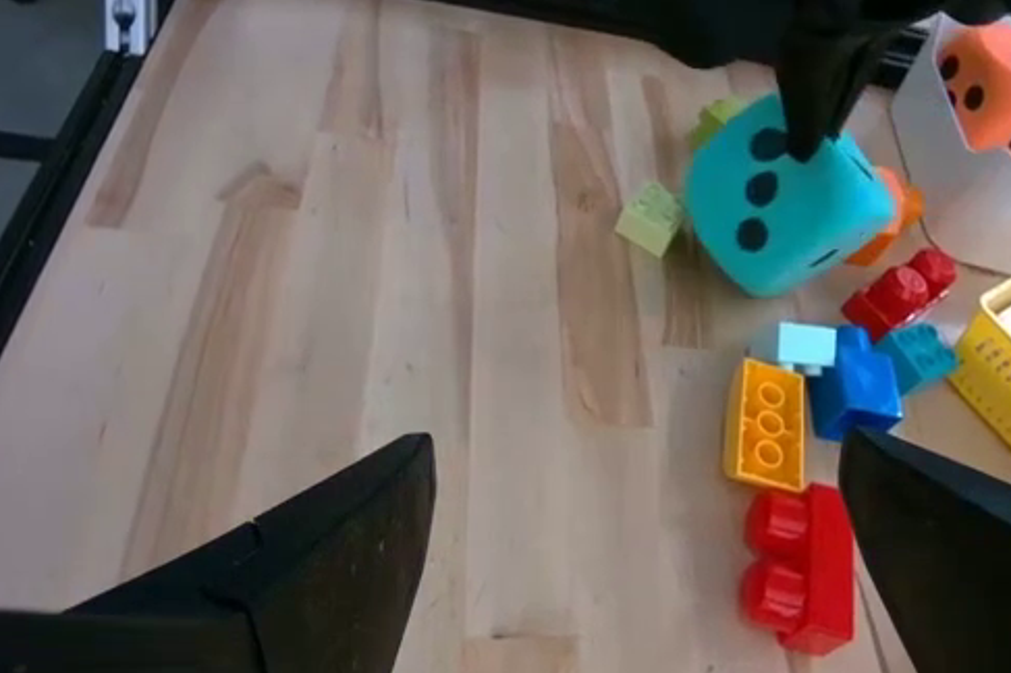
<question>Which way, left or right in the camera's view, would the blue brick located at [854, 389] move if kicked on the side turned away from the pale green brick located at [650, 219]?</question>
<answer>left</answer>
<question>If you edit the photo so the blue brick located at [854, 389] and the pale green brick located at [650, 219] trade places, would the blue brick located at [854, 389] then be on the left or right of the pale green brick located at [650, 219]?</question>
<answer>left</answer>
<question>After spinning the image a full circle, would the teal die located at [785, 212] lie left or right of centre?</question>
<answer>right</answer>
